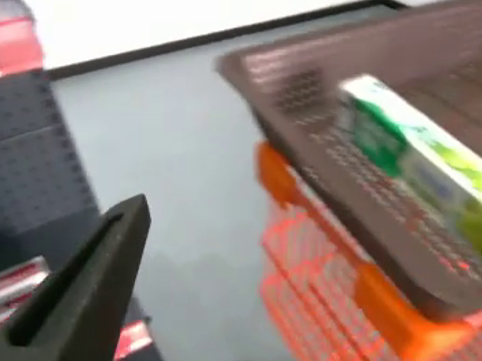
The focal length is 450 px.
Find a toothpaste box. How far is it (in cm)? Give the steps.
Location: (401, 141)
Edge pixels: (413, 190), (454, 137)
Size in pixels = √((454 - 413)² + (190 - 137)²) = 67 px
True size ≈ 5.4 cm
Depth = focal length × true size / size in pixels = 450 × 5.4 / 67 = 36.3 cm
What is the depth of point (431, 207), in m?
0.370
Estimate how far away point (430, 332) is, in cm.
31.1
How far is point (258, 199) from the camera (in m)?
1.396
